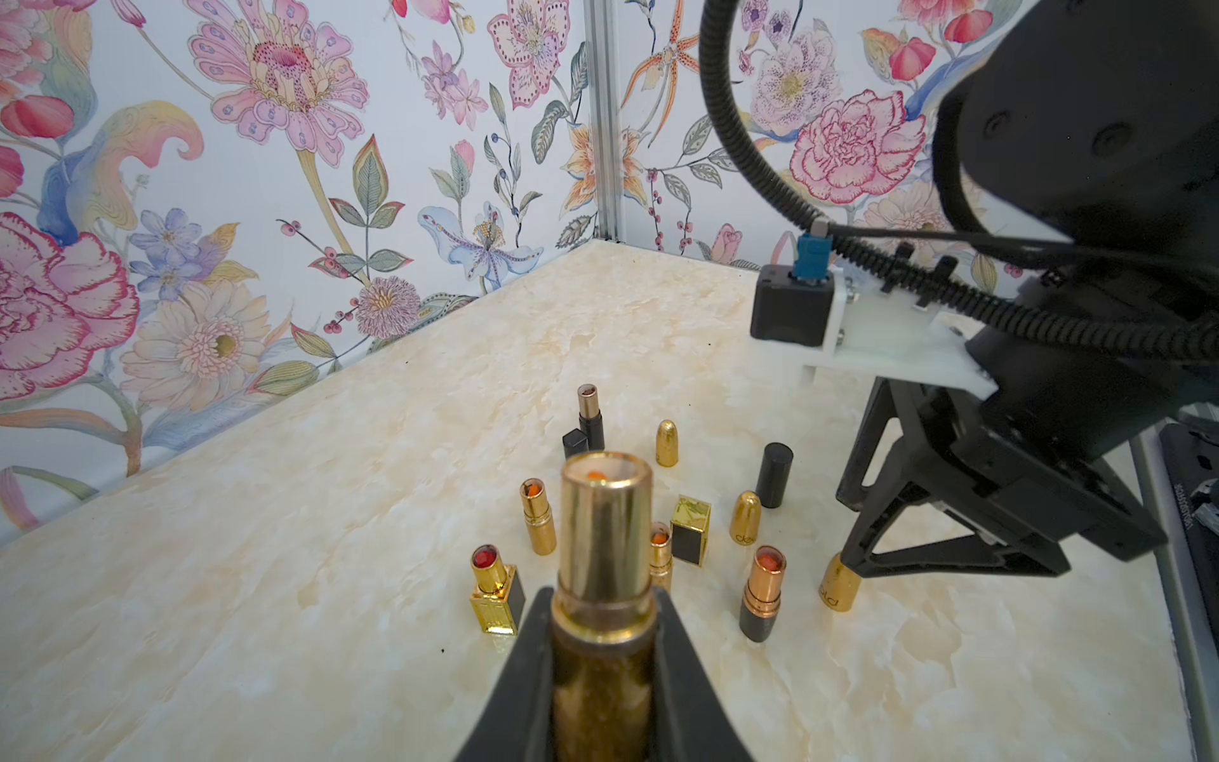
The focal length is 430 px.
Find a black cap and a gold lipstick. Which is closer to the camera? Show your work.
Black cap: pixel (776, 456), depth: about 31.5 cm
Gold lipstick: pixel (603, 604), depth: about 7.3 cm
Depths: 7.3 < 31.5
Closer to the camera: gold lipstick
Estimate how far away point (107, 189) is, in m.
0.371
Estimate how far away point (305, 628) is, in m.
0.285
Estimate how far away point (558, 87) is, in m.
0.715
